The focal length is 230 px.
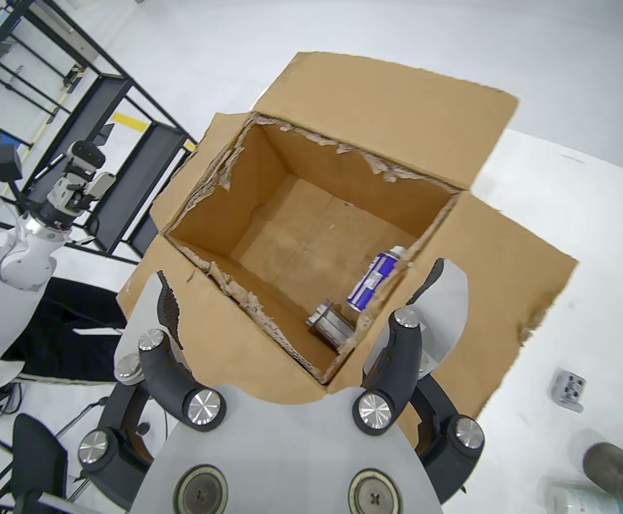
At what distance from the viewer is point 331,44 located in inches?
59.78

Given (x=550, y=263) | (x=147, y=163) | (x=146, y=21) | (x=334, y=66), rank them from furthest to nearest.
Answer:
(x=146, y=21), (x=147, y=163), (x=334, y=66), (x=550, y=263)

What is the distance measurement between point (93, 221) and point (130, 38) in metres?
3.09

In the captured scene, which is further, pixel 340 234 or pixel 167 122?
pixel 167 122

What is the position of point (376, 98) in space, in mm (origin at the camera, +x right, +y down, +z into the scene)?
(94, -185, 277)

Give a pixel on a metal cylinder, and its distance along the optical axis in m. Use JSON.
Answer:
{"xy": [328, 324], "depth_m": 0.340}

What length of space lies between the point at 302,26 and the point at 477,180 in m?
2.07

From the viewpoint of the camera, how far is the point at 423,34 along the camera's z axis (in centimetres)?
129.0

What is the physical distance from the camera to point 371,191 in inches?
13.34

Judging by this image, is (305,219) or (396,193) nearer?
(396,193)

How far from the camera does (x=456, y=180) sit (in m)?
0.22

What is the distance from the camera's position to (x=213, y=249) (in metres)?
0.44

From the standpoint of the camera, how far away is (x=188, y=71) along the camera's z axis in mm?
1993

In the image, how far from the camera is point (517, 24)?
1103 mm

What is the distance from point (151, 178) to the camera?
1.22 m

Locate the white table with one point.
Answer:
(559,193)

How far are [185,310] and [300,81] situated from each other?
0.35 meters

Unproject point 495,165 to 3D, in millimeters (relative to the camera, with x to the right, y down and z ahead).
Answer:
(318, -137, 359)

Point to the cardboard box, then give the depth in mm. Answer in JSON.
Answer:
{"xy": [390, 121], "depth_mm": 262}

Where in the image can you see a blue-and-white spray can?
(372, 284)

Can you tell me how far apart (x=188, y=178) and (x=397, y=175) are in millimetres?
313
